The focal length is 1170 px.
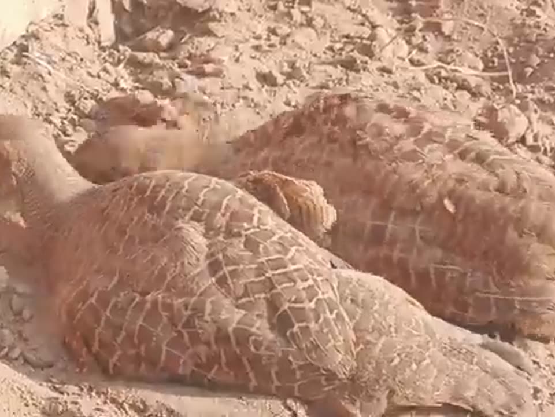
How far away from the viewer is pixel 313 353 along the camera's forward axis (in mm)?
2003

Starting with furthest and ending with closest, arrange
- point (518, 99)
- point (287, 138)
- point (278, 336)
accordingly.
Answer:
point (518, 99) > point (287, 138) > point (278, 336)

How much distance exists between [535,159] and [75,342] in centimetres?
128

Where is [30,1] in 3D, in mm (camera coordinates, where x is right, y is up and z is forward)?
(-647, 542, 3046)

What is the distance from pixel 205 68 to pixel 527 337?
1218mm

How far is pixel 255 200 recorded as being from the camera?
225cm

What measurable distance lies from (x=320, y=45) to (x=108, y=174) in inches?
33.5

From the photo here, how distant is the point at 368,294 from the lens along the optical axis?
6.96ft

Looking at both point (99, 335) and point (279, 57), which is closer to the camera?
point (99, 335)

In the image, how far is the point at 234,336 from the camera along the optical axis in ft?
6.60

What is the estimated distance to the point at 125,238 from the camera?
2210 millimetres

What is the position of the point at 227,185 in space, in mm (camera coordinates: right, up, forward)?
(-97, 46, 2266)

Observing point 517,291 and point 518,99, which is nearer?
point 517,291

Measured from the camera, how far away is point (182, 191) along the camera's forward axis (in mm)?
2232

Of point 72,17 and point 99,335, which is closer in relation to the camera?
point 99,335

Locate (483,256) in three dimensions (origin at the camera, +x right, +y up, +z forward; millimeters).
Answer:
(402, -95, 2288)

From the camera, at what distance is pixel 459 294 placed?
2.29 metres

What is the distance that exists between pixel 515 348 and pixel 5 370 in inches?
37.8

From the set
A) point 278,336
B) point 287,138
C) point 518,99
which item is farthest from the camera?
point 518,99

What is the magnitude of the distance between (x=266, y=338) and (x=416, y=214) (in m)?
0.50

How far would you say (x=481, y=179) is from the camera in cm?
234

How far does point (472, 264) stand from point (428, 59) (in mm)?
1095

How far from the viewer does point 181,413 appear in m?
2.01
